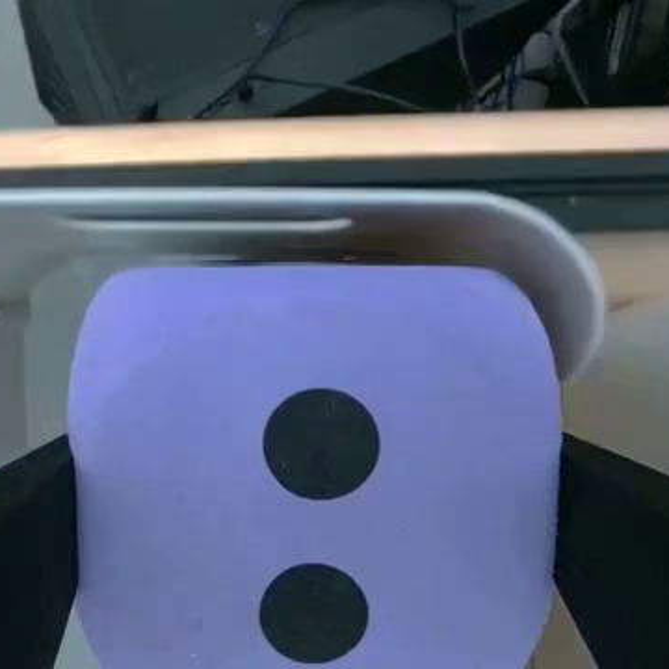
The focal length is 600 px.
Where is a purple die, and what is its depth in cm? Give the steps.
Pixel: (313, 467)
Edge pixels: (77, 467), (556, 467)
Size in pixels = 556 - 77 = 479 px
True size ~ 7.2 cm
Distance from the camera = focal length * true size / size in pixels = 600 * 7.2 / 479 = 9.0 cm
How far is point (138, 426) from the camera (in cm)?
8.8
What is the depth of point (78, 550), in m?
0.092
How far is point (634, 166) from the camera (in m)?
0.153
